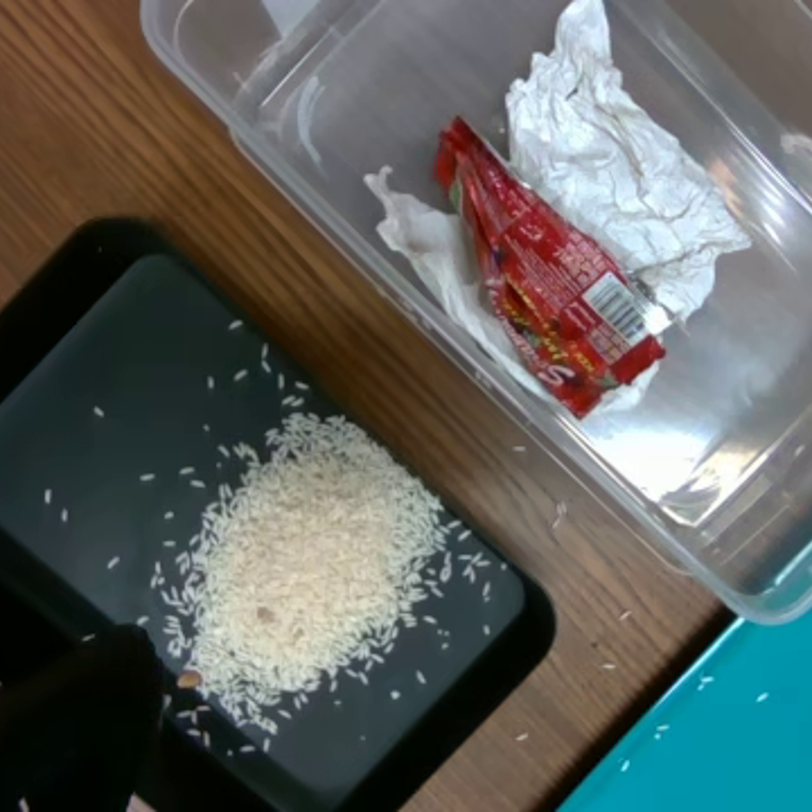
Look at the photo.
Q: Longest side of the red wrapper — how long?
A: 12.9 centimeters
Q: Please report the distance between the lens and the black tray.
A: 34.0 centimeters
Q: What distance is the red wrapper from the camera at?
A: 31.5 centimeters
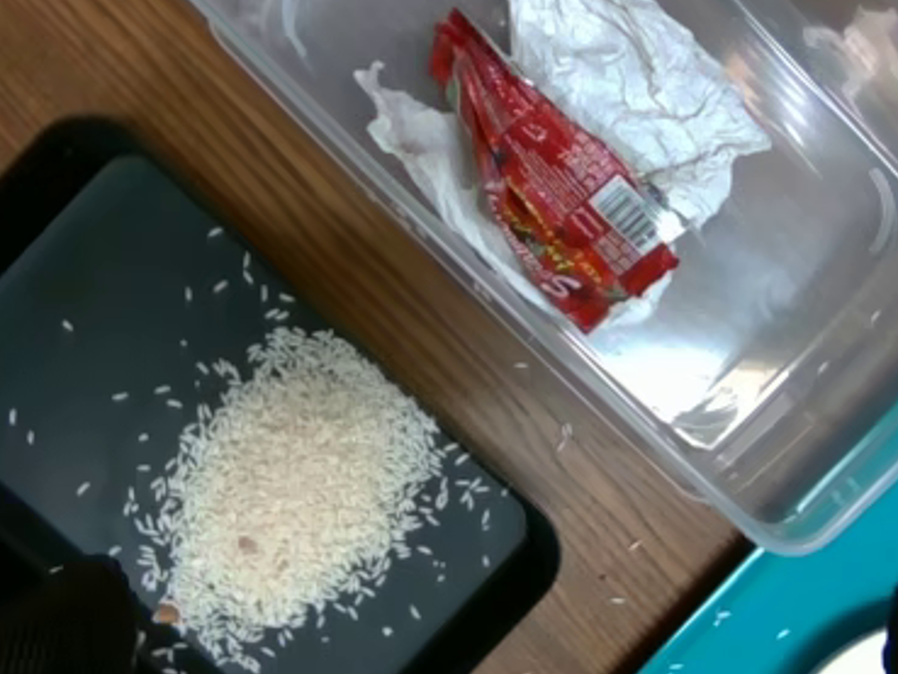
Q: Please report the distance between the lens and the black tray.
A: 34.0 centimeters
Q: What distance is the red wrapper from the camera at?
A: 31.6 centimeters
